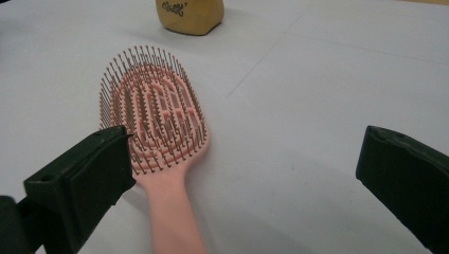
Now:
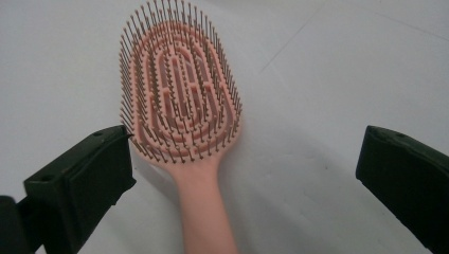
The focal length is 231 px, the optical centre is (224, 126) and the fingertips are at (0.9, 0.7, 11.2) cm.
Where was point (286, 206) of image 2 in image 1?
[256, 207]
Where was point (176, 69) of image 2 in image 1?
[150, 101]
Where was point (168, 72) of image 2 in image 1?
[143, 104]
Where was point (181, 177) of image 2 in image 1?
[151, 184]
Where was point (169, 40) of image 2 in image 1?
[144, 80]
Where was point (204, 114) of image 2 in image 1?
[173, 134]
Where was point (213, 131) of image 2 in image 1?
[181, 146]
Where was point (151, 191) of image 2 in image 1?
[129, 208]
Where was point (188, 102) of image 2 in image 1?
[159, 126]
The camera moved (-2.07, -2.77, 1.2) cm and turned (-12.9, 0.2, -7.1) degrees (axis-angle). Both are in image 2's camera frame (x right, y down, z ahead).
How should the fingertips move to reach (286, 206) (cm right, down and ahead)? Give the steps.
In image 1: (256, 207)
Lens distortion: small
Corrected for the turn = (256, 207) rotated by (12.9, -0.2, 7.1) degrees = (247, 155)
Parallax in y = 155 - 206 = -51 px
Pixels from centre = 155 - 126 = 29 px
Depth = (focal length · move down - pixels from centre · move ahead) / parallax = (231 · (-2.77) - 29 · 1.2) / (-51) = (-639.87 - 34.8) / (-51) = -674.67 / (-51) = 13.2 cm
Right of the camera = (x - centre x) · depth / focal length = (286 - 224) · 13.2 / 231 = 3.5 cm
Down from the camera = (y - centre y) · depth / focal length = (206 - 126) · 13.2 / 231 = 4.6 cm
From the fingertips = (right, down, depth) - fingertips = (3.5, 4.6, 13.2) - (0.9, 0.7, 11.2) = (2.6, 3.9, 2.0) cm
Would closing now pinch that exact spot? no
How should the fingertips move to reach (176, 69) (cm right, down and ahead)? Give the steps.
In image 1: (150, 101)
Lens distortion: small
Corrected for the turn = (150, 101) rotated by (12.9, -0.2, 7.1) degrees = (152, 36)
Parallax in y = 36 - 69 = -33 px
Pixels from centre = 36 - 126 = -90 px
Depth = (focal length · move down - pixels from centre · move ahead) / parallax = (231 · (-2.77) - (-90) · 1.2) / (-33) = (-639.87 - (-108)) / (-33) = -531.87 / (-33) = 16.1 cm
Right of the camera = (x - centre x) · depth / focal length = (176 - 224) · 16.1 / 231 = -3.3 cm
Down from the camera = (y - centre y) · depth / focal length = (69 - 126) · 16.1 / 231 = -4.0 cm
From the fingertips = (right, down, depth) - fingertips = (-3.3, -4.0, 16.1) - (0.9, 0.7, 11.2) = (-4.2, -4.7, 4.9) cm
Would closing now pinch that exact spot? no
